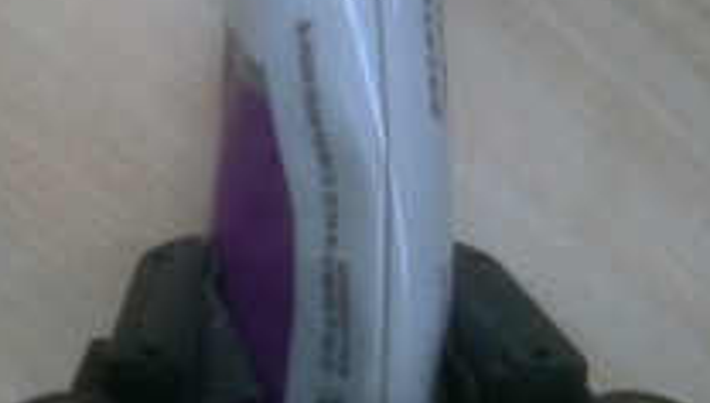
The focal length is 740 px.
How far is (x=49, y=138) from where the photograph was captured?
0.362 feet

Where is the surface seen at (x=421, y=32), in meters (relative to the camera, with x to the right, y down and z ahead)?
(0.007, -0.018, 0.081)

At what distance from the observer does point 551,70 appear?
0.402 feet

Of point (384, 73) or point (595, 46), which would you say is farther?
point (595, 46)

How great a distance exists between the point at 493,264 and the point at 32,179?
6.9 centimetres

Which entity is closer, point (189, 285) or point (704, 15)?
point (189, 285)

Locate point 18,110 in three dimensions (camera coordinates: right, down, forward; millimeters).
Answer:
(-52, -14, 110)

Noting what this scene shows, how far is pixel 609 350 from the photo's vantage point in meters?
0.12

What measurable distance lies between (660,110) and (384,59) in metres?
0.06

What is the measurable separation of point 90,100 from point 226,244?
42mm

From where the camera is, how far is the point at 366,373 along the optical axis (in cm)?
7.6

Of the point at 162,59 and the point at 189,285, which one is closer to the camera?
the point at 189,285

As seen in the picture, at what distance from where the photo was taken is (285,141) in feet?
0.26

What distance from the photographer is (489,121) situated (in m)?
0.12

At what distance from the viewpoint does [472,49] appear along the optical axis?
12.1 cm

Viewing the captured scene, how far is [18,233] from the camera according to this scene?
109mm

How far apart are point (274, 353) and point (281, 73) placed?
3.0 centimetres
